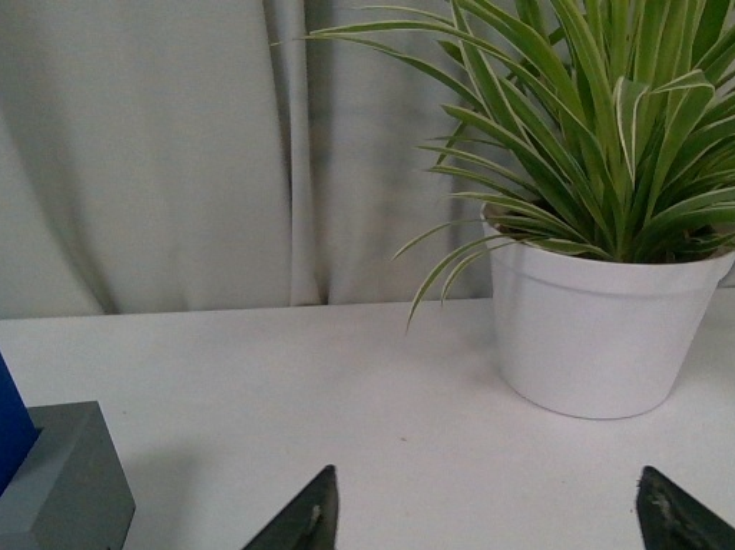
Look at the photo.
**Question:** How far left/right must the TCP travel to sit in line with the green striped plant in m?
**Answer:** right: 0.118

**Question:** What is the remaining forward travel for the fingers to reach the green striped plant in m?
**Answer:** 0.269

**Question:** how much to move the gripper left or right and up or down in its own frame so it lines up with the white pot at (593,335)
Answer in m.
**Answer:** right: 0.099 / down: 0.110

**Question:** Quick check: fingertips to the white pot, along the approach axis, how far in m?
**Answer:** 0.255

